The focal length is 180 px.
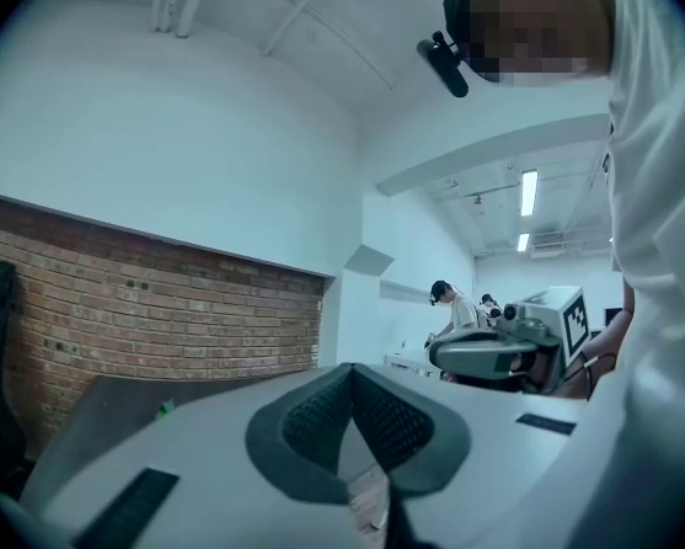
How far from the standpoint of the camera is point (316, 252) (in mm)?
1155

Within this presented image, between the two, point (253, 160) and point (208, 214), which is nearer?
point (208, 214)

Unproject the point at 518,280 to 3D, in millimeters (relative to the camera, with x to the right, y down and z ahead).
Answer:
(4614, 170, 3764)

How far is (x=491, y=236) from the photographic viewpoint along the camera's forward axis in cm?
369.7

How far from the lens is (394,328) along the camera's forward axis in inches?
74.18

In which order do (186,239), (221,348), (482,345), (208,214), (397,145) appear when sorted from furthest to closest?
(397,145) > (221,348) > (208,214) > (186,239) > (482,345)

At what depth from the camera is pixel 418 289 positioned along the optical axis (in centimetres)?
204.7

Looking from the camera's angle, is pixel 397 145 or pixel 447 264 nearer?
pixel 397 145

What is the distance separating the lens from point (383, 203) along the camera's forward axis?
1.331 metres

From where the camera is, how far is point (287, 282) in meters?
1.149

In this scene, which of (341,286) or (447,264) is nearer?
(341,286)

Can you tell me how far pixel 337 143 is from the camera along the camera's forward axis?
1.354m

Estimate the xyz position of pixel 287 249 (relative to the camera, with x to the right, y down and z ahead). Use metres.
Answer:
(-0.313, -0.142, 1.021)

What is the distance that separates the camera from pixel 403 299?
2.060m

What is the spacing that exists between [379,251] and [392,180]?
546 mm

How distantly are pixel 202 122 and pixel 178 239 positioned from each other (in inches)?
25.77

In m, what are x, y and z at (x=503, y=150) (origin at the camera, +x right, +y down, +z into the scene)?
(0.949, -0.731, 0.753)

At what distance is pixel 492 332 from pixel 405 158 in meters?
1.321

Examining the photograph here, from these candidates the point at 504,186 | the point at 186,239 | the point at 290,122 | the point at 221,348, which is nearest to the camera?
the point at 186,239

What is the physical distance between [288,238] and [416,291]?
163.5cm

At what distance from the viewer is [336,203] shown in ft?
4.253

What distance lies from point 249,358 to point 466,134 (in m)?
1.826

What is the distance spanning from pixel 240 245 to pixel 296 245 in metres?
0.323
